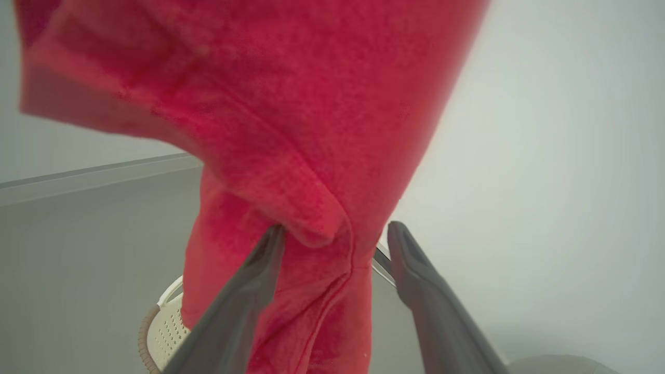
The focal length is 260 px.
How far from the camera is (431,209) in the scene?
0.662m

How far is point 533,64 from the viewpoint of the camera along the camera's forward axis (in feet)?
1.451

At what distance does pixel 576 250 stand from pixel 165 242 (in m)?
0.902

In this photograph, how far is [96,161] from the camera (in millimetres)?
639

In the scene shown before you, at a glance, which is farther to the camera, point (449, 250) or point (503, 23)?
point (449, 250)

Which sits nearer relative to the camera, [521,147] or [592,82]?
[592,82]

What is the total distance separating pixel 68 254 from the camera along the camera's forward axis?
1.748ft

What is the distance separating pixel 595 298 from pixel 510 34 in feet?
1.708

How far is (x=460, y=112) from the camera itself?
1.821 feet

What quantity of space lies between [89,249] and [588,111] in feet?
3.409

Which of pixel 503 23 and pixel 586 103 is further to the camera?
pixel 503 23

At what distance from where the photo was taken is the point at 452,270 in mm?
662

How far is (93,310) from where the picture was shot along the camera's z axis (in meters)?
0.495

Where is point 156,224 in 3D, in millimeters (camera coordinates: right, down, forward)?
(-442, 42, 638)

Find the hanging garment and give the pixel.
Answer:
(312,104)

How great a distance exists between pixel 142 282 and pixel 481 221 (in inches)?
31.11

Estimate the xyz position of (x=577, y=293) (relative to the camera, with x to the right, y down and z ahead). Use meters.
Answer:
(0.479, 0.167, 0.472)

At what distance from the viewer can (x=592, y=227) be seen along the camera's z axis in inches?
17.12
